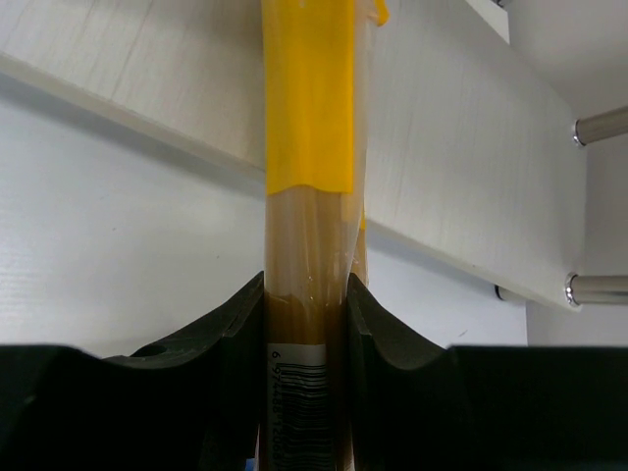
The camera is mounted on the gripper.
| distance camera to the spot at (600, 85) | 39.2 cm |
| depth reading for the spot at (516, 189) | 30.3 cm |
| deeper object, the spot at (534, 150) vs the spot at (442, 421) | the spot at (534, 150) |
| the spot at (472, 218) depth beyond the spot at (377, 155) | 4.5 cm |
| depth reading for the spot at (23, 331) | 17.3 cm |
| the spot at (377, 155) ↔ the spot at (23, 331) distance | 19.5 cm |
